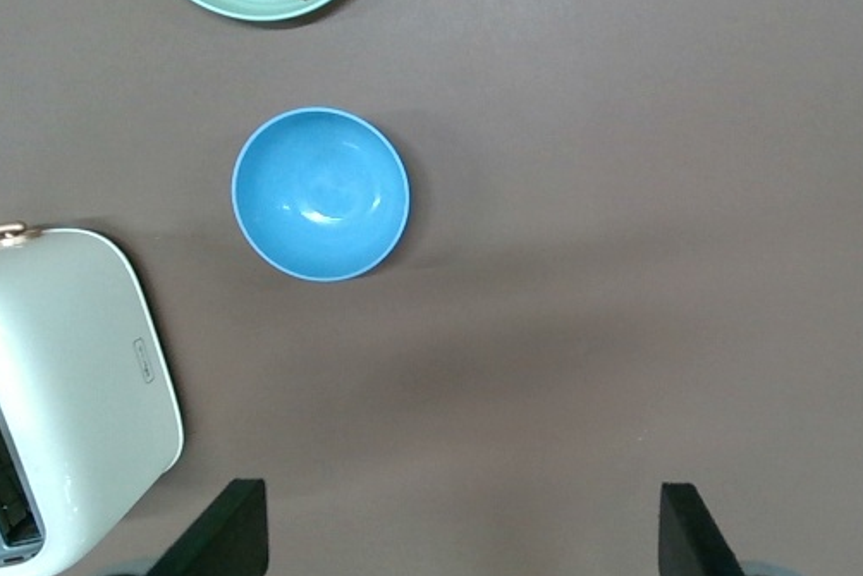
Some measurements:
the blue bowl near (322, 195) target offset from the gripper tips - 0.145m to the left, then 0.069m up, then 0.396m forward
the toaster depth from viewpoint - 0.440m
the toaster side-to-side offset from the gripper axis - 0.285m to the left
